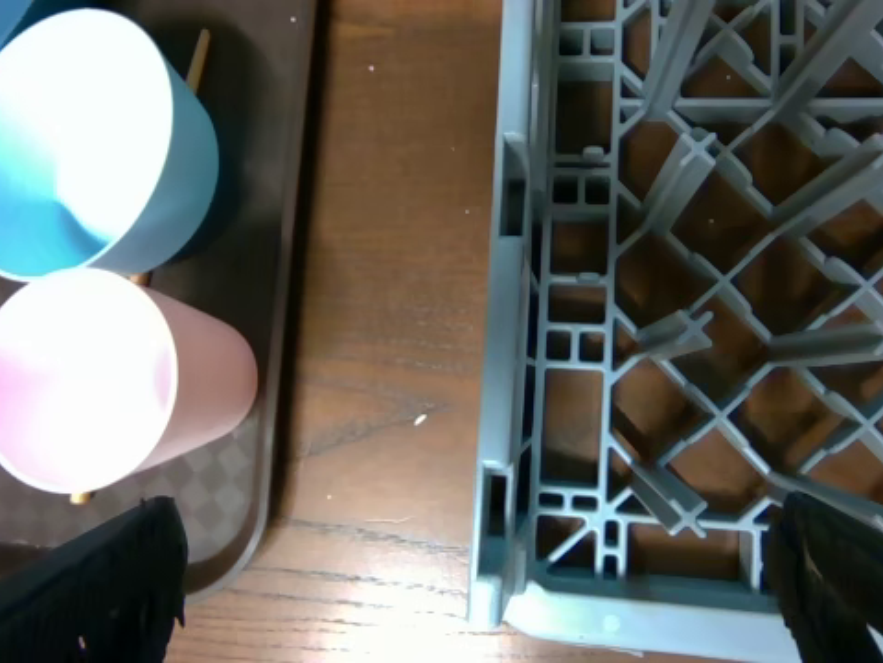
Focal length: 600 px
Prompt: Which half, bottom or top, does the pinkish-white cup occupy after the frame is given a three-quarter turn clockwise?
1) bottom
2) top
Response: 1

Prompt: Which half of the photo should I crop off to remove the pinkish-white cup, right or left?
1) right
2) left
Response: 2

